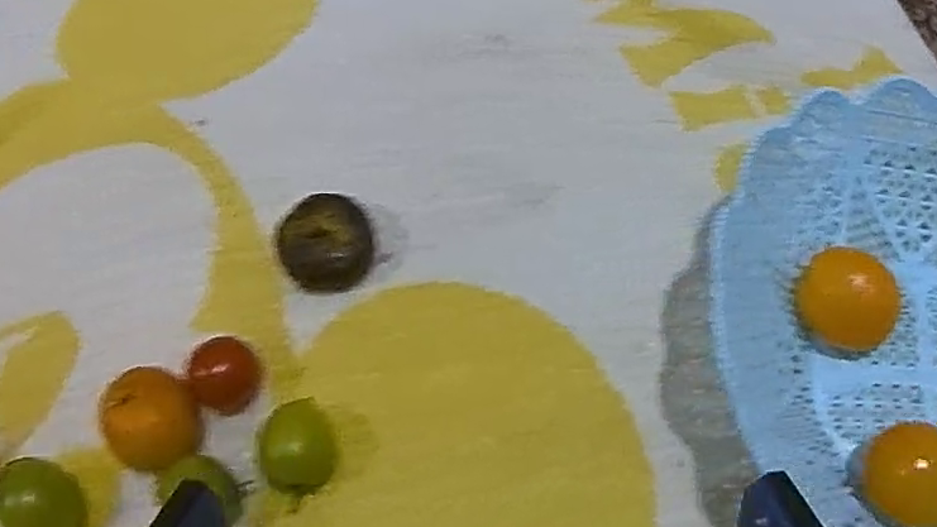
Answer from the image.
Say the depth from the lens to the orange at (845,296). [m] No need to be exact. 0.26 m
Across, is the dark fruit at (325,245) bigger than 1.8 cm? Yes
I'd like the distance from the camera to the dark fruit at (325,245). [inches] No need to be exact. 11 in
